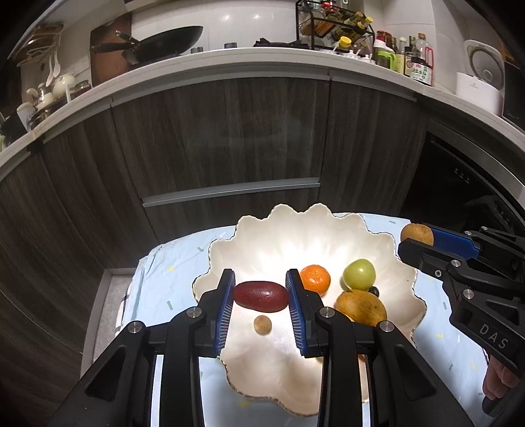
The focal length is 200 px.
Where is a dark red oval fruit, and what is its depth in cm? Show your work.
Location: (262, 296)
Edges: (260, 280), (260, 312)
Size in pixels = 312 - 280 = 32 px
Physical size ≈ 1.8 cm
Depth = focal length * physical size / size in pixels = 200 * 1.8 / 32 = 11.2 cm
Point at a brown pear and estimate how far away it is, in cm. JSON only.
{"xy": [361, 307], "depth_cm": 20.8}
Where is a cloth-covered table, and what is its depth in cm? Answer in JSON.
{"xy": [157, 279], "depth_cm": 28.5}
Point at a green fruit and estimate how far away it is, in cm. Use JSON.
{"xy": [359, 273], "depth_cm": 23.7}
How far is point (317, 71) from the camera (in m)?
0.393
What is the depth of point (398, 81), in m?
0.382
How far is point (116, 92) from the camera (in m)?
0.335
